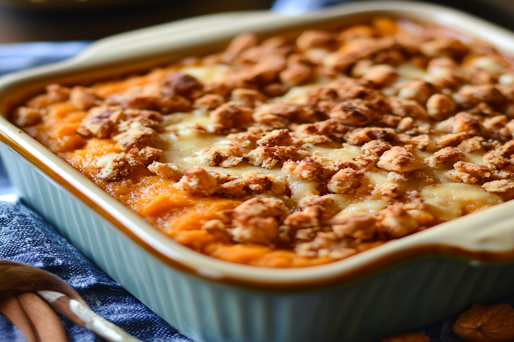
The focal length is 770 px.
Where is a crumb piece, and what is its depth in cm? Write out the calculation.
Pixel: (258, 221)
Opposite edges: (230, 234), (285, 207)
Span in pixels = √((285 - 230)² + (234 - 207)²) = 61 px
Real span ≈ 2.5 cm
Distance = focal length · real span / span in pixels = 770 · 2.5 / 61 = 31.6 cm
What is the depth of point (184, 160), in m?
0.35
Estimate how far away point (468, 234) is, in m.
0.29
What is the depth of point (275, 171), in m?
0.34
